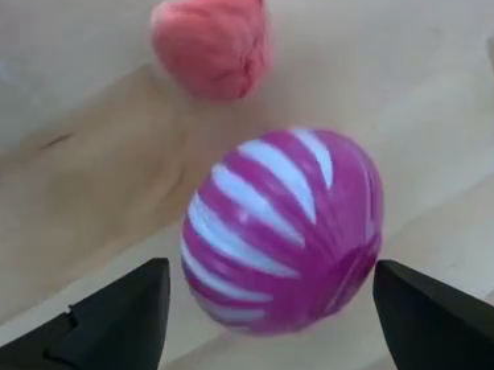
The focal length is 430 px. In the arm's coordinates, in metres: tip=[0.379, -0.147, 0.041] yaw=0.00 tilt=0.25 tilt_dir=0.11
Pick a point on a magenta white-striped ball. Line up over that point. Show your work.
Magenta white-striped ball: at (280, 230)
Going straight down, the gripper lands at: (274, 277)
Offset right in the picture ≈ -0.005 m
Offset up in the picture ≈ 0.019 m
Picture right, in the arm's axes = (cos(yaw), sin(yaw)) = (cos(0.00), sin(0.00)) = (1.000, 0.000)
Picture up, in the arm's axes = (-sin(yaw), cos(yaw)) = (0.000, 1.000)
Move = offset right × picture right + offset up × picture up = -0.005 × (1.000, 0.000) + 0.019 × (0.000, 1.000) = (-0.005, 0.019) m
Goal = tip + move = (0.379, -0.147) + (-0.005, 0.019) = (0.374, -0.128) m
Distance to move = √((-0.005)² + 0.019²) = 0.01965 m
Already lined up (within 0.02 m)? 0.01965 < 0.02, so yes
